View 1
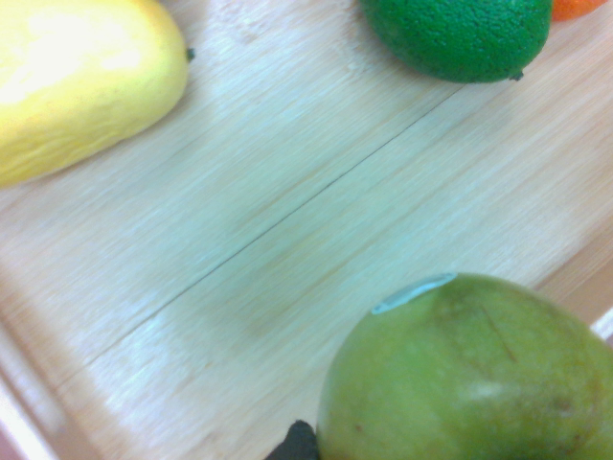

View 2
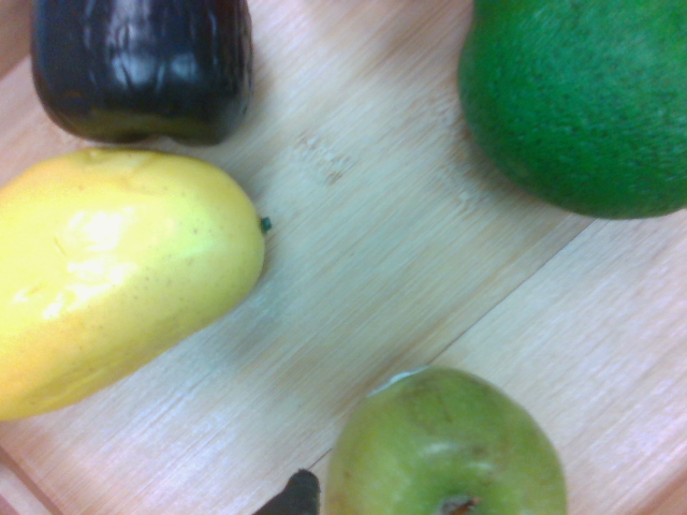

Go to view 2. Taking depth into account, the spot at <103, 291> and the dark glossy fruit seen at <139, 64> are 6cm apart.
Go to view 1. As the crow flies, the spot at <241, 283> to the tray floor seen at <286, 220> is 3cm.
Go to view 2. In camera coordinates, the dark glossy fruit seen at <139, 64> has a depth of 17cm.
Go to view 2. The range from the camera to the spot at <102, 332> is 17cm.
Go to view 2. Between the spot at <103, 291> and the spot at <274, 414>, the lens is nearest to the spot at <103, 291>.
